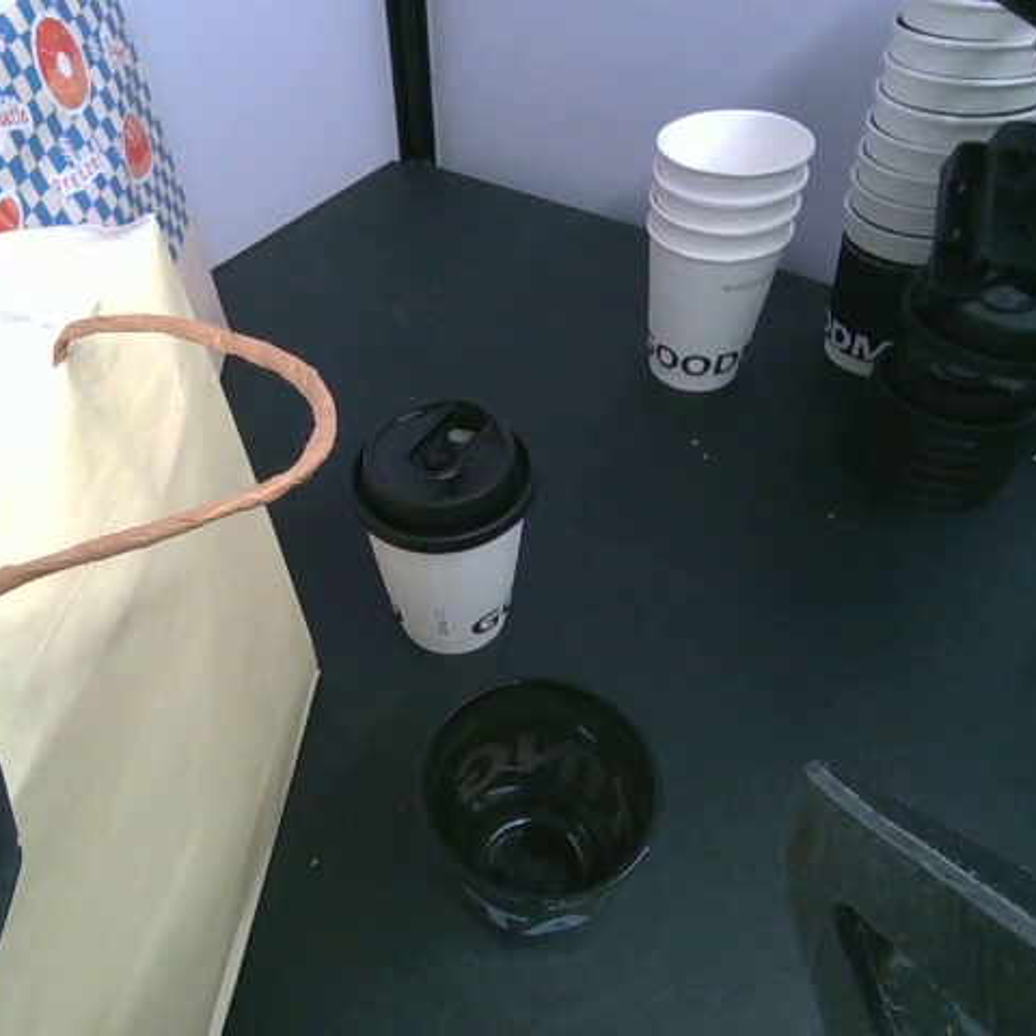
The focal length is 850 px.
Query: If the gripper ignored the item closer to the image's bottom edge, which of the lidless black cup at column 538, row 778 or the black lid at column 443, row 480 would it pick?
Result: The black lid.
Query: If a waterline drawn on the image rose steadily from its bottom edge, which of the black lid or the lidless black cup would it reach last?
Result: The black lid.
